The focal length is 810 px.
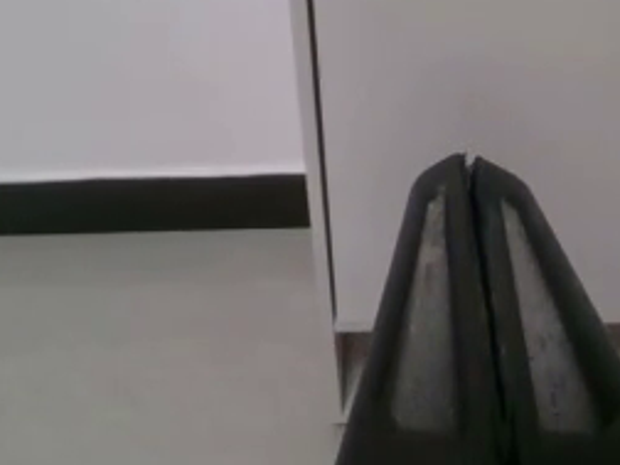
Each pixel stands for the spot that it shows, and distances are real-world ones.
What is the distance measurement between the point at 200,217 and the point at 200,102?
164mm

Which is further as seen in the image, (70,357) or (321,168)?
(70,357)

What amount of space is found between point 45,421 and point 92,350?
0.301 ft

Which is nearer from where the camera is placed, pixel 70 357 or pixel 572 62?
pixel 572 62

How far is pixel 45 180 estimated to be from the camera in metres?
1.00

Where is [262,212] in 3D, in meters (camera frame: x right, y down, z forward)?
(-0.057, -0.025, 1.017)

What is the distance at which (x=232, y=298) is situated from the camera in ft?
3.13

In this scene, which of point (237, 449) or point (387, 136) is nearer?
point (387, 136)

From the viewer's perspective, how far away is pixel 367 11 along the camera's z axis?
1.590ft

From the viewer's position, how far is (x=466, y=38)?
499 millimetres

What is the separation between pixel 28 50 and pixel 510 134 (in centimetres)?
56.4

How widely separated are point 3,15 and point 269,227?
0.38 meters

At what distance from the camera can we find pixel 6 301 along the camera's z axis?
981 millimetres

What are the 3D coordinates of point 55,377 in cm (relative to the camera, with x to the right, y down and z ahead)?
(-27.0, 15.5, 90.1)

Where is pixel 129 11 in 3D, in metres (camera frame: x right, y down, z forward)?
(-0.183, -0.228, 0.847)

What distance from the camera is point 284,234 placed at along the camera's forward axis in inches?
39.93

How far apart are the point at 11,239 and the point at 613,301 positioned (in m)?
0.74

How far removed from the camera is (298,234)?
1005mm

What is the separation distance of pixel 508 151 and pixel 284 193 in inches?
18.42

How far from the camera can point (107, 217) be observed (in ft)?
3.36

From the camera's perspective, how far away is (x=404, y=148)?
1.834 ft
